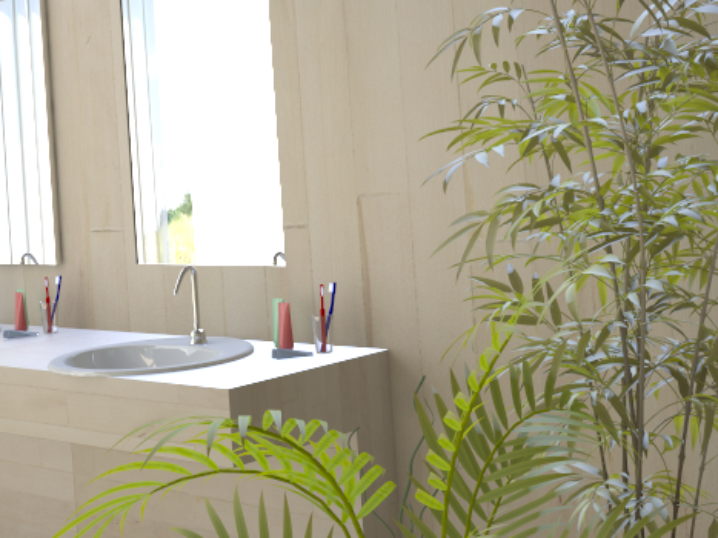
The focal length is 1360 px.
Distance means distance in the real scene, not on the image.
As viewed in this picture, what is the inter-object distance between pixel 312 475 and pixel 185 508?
2.14 meters

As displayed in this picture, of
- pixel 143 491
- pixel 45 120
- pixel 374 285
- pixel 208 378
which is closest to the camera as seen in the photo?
pixel 208 378

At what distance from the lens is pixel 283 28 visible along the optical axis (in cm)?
365

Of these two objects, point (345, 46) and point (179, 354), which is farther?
point (179, 354)

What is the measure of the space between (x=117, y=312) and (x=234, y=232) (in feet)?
2.00

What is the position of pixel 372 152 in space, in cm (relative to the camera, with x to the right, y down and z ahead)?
(4, -30, 347)

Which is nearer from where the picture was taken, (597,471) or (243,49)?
(597,471)

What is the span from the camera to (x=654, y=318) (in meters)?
2.29

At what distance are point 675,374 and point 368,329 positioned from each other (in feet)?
4.04

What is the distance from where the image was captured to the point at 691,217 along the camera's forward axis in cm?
221

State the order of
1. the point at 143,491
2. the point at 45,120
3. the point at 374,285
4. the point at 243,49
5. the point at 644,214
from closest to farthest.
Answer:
1. the point at 644,214
2. the point at 374,285
3. the point at 243,49
4. the point at 143,491
5. the point at 45,120

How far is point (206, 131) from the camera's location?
12.8 feet

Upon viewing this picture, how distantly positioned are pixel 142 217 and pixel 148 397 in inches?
37.5

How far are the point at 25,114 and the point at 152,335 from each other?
2.99 feet

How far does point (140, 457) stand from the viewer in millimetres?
4052

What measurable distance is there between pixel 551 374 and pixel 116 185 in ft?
7.68

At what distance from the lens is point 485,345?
3293 mm

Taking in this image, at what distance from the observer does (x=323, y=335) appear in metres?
3.52

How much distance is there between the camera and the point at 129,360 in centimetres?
387

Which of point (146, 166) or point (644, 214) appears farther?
point (146, 166)

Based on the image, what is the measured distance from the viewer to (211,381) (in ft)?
10.6

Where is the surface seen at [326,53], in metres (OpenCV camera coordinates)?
(-0.09, -0.56, 3.54)

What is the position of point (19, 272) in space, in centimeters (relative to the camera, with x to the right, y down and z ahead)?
(-112, 0, 464)
